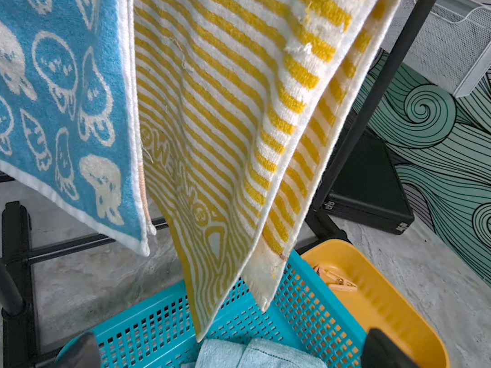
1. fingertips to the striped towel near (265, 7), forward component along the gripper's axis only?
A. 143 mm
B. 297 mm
A
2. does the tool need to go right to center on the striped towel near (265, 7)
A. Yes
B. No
A
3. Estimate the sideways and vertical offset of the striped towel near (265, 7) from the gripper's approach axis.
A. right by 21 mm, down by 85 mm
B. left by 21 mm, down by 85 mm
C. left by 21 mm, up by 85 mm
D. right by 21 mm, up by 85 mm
D
